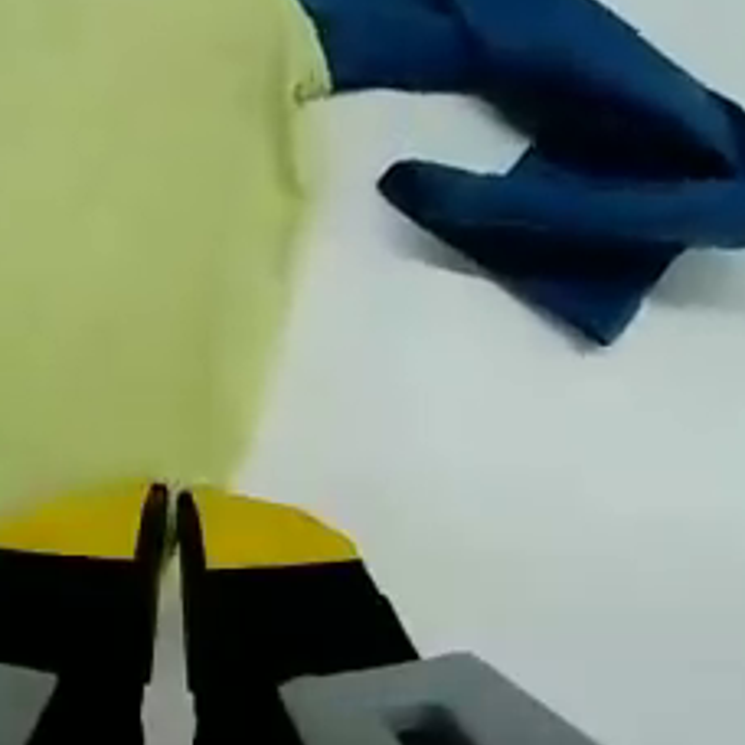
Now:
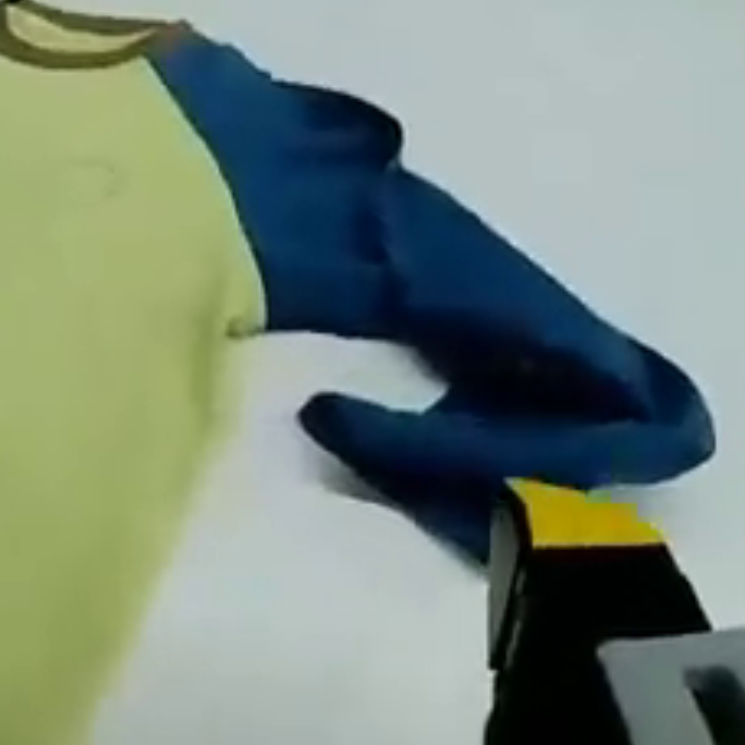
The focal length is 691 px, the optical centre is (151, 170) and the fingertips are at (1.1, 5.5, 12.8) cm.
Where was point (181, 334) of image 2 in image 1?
[250, 107]
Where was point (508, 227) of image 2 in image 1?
out of view
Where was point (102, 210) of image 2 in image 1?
out of view
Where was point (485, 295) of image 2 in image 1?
[559, 41]
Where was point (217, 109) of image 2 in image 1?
out of view
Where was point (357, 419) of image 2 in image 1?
[440, 187]
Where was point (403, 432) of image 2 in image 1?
[489, 198]
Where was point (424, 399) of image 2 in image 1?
[506, 159]
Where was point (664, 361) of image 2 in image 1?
out of view
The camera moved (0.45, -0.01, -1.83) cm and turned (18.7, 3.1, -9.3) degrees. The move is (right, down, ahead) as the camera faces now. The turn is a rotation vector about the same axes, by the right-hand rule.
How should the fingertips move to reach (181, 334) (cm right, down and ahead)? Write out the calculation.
Match in image 1: (250, 107)
Lens distortion: too large to triangulate
Estimated depth: about 23.4 cm
Right of the camera = (x - centre x) * depth / focal length = (181 - 151) * 23.4 / 691 = 1.0 cm
Down from the camera = (y - centre y) * depth / focal length = (334 - 170) * 23.4 / 691 = 5.6 cm
From the fingertips = (right, down, depth) - fingertips = (1.0, 5.6, 23.4) - (1.1, 5.5, 12.8) = (-0.1, 0.1, 10.6) cm
Between the fingers? no
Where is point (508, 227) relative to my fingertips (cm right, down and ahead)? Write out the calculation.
Match in image 1: out of view, so can't triangulate
Estimated depth: about 27.3 cm
Right of the camera: about 15.6 cm
Down from the camera: about 2.5 cm
From the fingertips = (right, down, depth) - fingertips = (15.6, 2.5, 27.3) - (1.1, 5.5, 12.8) = (14.5, -3.0, 14.5) cm
Between the fingers? no
